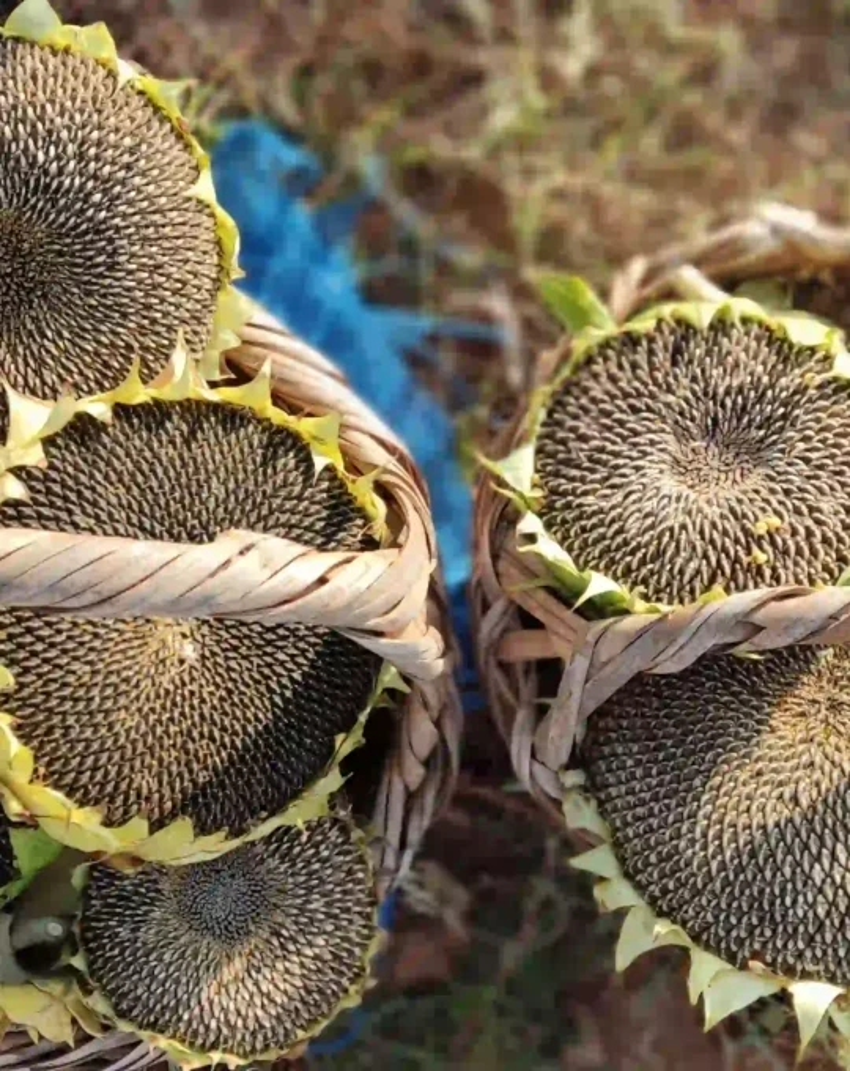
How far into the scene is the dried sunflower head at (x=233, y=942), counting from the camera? The range from the camera to the dried sunflower head at (x=233, y=942) is 1.099 m.
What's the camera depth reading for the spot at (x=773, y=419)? The z-distance from the camera to the spot at (x=773, y=419) is 1.116 m.
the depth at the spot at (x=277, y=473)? The distance from the camera to the spot at (x=277, y=473) is 1.056 m.
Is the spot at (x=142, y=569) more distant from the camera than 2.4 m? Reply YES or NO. NO
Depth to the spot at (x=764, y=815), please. Along the camera's viewing axis, the spot at (x=764, y=815) is 1.079 m out.
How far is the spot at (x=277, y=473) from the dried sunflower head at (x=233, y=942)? Measured in 3D, the distance from the spot at (x=277, y=473) to the dried sunflower head at (x=233, y=942) is 0.272 m.
